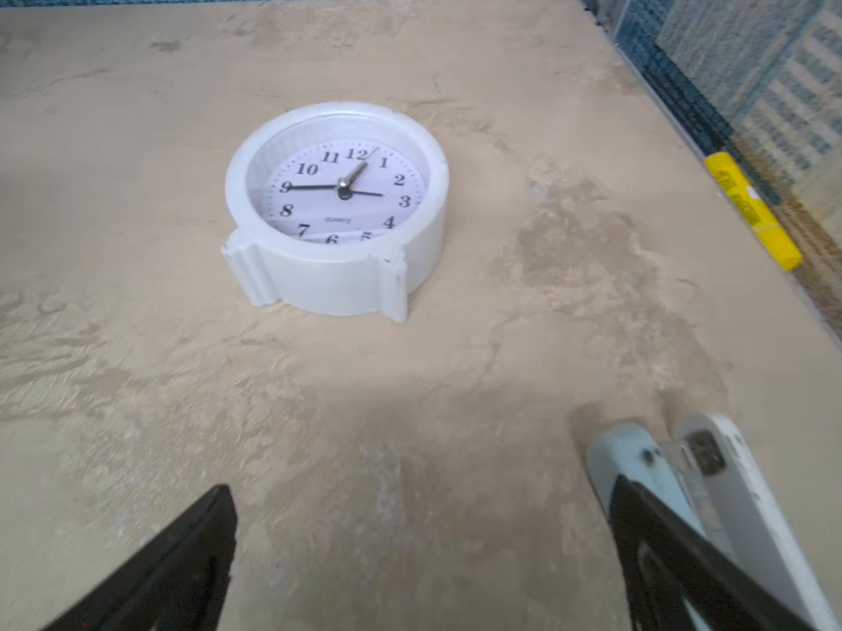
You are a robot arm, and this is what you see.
How much approach distance remains between the fingertips and the white clock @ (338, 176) in inches? Answer in a sentence.
Measured along the approach axis, the fingertips are short of the white clock by 5.9 inches.

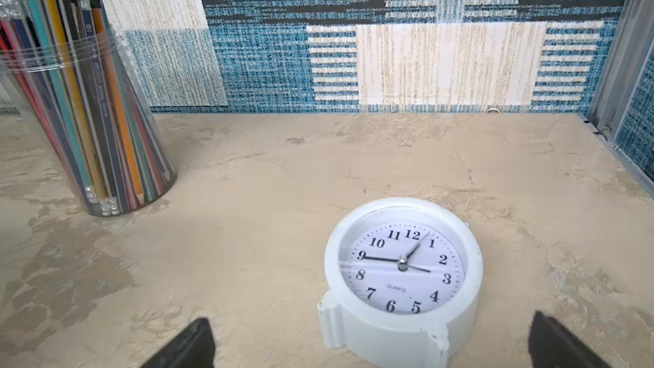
How much approach distance remains between the fingertips and the white clock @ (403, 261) in inches? Answer in a sentence.
Measured along the approach axis, the fingertips are short of the white clock by 4.4 inches.

